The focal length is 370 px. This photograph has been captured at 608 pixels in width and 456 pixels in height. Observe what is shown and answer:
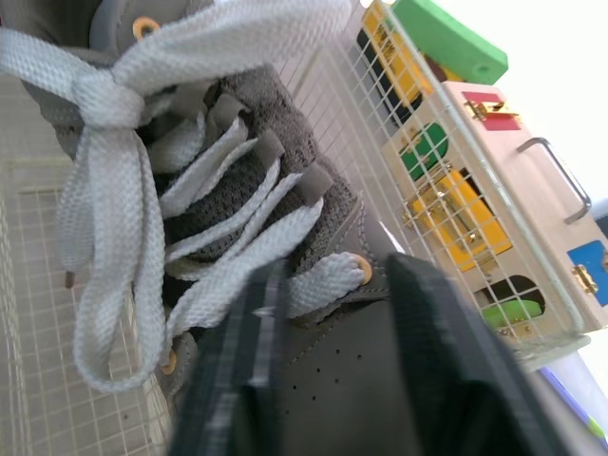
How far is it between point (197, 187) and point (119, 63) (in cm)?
3.6

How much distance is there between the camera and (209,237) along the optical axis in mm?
106

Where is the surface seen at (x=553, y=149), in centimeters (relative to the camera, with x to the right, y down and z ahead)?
(25.5, -8.2, 37.5)

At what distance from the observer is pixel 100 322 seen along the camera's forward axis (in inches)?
3.55

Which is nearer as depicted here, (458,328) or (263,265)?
(458,328)

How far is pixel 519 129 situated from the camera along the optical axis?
403 millimetres

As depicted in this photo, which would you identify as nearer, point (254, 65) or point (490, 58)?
point (254, 65)

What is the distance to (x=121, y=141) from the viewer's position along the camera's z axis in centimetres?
8.6

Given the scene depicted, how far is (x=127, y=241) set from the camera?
0.293ft

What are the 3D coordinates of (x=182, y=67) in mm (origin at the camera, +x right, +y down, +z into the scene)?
(-27, -36, 82)

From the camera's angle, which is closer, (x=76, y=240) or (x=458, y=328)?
(x=458, y=328)

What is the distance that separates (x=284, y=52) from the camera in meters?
0.082

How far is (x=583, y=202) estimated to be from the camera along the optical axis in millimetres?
367

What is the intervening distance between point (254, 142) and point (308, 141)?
0.055 feet

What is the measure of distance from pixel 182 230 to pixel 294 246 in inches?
1.33

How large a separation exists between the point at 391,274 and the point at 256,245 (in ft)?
0.122

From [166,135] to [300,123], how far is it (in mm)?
39

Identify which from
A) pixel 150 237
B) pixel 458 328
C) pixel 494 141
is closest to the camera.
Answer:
pixel 458 328

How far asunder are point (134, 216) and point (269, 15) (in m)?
0.055

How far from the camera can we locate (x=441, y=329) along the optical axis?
67mm

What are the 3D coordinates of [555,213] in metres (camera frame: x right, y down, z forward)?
(0.241, -0.016, 0.352)

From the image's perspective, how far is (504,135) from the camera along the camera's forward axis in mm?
383

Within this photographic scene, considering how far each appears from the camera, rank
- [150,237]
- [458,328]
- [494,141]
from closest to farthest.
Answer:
[458,328] → [150,237] → [494,141]
